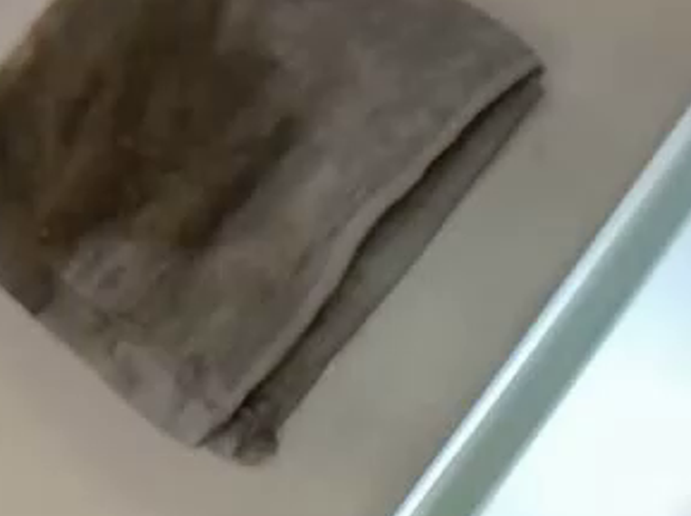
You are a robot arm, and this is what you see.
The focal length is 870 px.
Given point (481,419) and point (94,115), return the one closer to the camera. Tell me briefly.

Point (481,419) is the nearer one.

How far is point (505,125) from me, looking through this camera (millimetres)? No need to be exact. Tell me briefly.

Close to 262 mm.

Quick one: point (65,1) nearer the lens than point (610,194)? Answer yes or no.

No

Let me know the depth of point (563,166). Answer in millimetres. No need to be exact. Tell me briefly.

About 256 mm from the camera.

